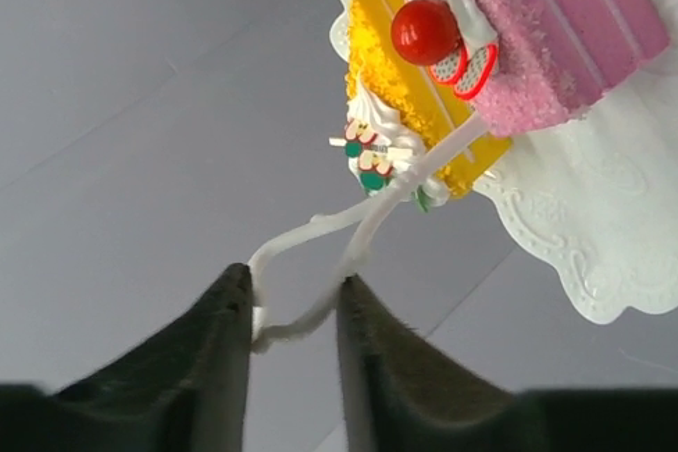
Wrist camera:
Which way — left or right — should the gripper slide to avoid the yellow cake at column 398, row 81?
Left

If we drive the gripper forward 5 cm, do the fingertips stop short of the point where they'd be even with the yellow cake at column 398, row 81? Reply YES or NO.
YES

